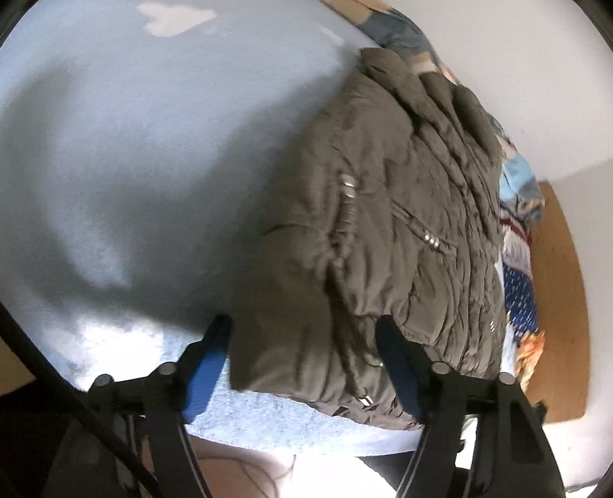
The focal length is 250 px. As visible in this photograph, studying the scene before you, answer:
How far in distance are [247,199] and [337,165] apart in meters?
0.056

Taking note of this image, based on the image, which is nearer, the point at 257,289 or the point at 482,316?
the point at 257,289

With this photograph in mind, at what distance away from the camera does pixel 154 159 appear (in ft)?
0.365

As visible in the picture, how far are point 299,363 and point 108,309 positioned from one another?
0.303 feet

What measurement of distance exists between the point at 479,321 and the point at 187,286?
1.077 ft

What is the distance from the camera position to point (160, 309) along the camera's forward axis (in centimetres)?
10.2

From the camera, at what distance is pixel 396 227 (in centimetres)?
16.9

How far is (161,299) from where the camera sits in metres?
0.103

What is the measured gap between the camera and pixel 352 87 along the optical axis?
198 millimetres

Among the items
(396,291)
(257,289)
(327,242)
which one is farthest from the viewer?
(396,291)

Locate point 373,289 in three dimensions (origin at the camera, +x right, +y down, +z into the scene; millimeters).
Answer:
(38, 23, 136)

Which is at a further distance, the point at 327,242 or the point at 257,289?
the point at 327,242

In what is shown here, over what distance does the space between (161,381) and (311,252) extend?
7.3cm

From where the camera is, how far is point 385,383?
0.127 m

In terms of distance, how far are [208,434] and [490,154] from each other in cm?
49.4

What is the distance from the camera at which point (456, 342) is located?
0.200 m

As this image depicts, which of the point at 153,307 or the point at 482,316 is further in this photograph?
the point at 482,316

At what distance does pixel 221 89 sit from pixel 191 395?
0.189 meters

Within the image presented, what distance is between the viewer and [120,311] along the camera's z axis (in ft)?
0.293

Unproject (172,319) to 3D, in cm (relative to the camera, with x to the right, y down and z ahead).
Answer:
(-6.6, 3.4, 10.4)

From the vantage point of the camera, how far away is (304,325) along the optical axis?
3.26 inches

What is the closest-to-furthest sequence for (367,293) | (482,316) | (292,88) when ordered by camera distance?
1. (367,293)
2. (292,88)
3. (482,316)

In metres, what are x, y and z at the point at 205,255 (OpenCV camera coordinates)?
(-0.052, 0.003, 0.120)
